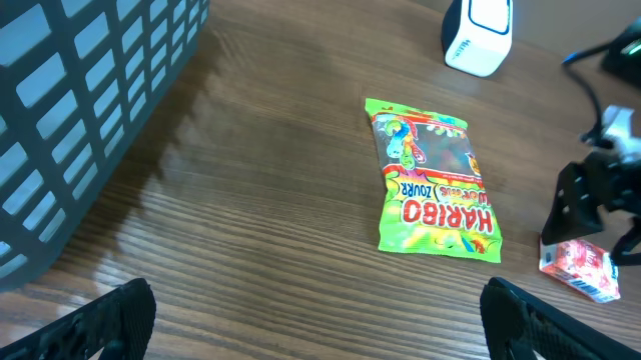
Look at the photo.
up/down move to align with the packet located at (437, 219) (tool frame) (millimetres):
down: 101
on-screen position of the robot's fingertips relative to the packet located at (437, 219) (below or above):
below
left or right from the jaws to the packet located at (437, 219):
right
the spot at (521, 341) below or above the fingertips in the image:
below
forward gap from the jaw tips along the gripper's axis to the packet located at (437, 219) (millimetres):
197
